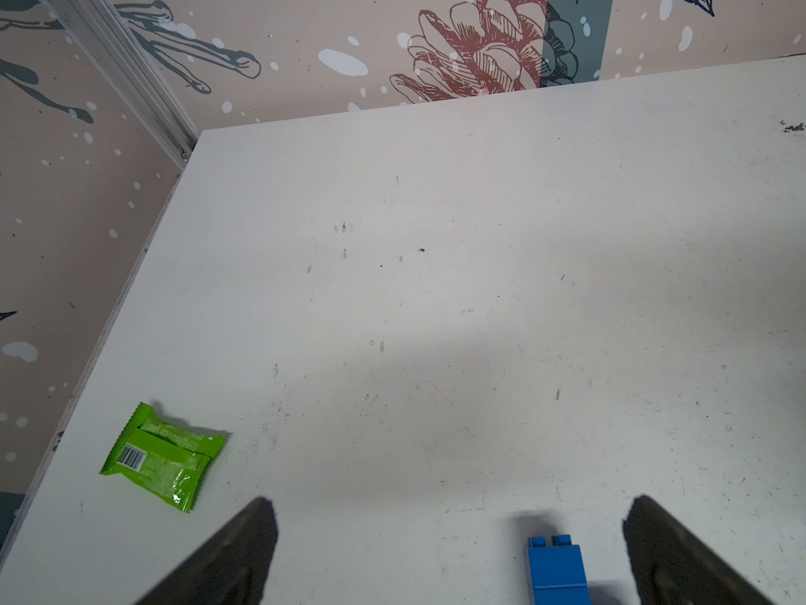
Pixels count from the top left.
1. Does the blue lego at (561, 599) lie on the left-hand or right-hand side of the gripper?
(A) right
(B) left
(A) right
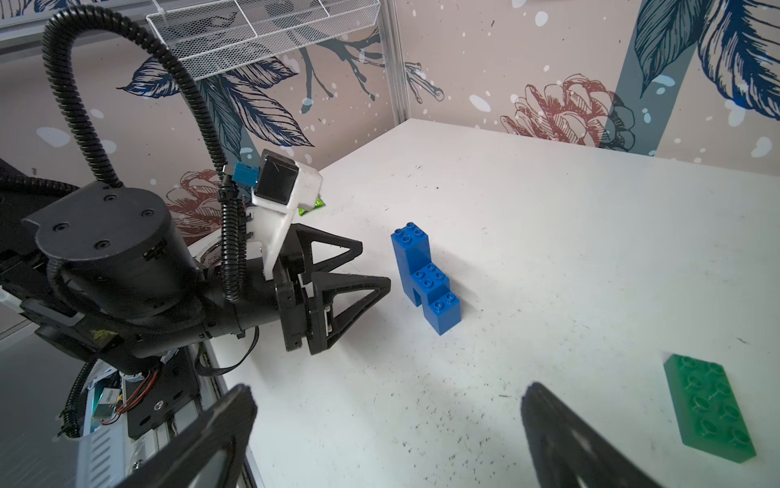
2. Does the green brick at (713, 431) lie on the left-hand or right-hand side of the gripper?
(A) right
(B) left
(A) right
